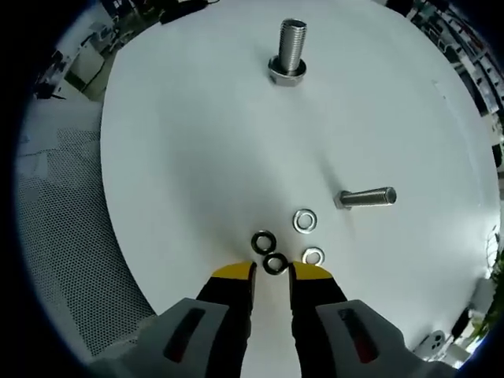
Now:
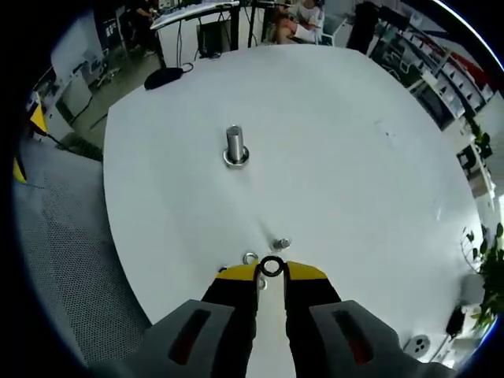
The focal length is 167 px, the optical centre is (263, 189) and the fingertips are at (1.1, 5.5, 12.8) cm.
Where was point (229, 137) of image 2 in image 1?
[285, 31]
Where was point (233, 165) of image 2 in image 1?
[282, 79]
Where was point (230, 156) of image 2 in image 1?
[280, 63]
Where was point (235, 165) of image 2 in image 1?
[286, 79]
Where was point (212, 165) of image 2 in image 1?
[249, 80]
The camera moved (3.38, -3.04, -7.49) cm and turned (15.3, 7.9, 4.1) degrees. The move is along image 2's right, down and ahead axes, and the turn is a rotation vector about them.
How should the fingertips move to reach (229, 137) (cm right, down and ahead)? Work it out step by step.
Same point in image 1: (285, 31)
Lens distortion: too large to triangulate
Depth: about 18.2 cm
Right of the camera: about -3.9 cm
Down from the camera: about -6.0 cm
Offset = (right, down, depth) - fingertips = (-3.9, -6.0, 18.2) - (1.1, 5.5, 12.8) = (-5.0, -11.5, 5.4) cm
Would closing now pinch that exact spot? no
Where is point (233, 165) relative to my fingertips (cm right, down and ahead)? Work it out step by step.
Same point in image 1: (282, 79)
Lens distortion: too large to triangulate
Depth: about 22.5 cm
Right of the camera = (x - centre x) * depth / focal length = (233 - 263) * 22.5 / 167 = -4.0 cm
Down from the camera = (y - centre y) * depth / focal length = (165 - 189) * 22.5 / 167 = -3.2 cm
Offset = (right, down, depth) - fingertips = (-4.0, -3.2, 22.5) - (1.1, 5.5, 12.8) = (-5.1, -8.7, 9.7) cm
Would closing now pinch that exact spot? no
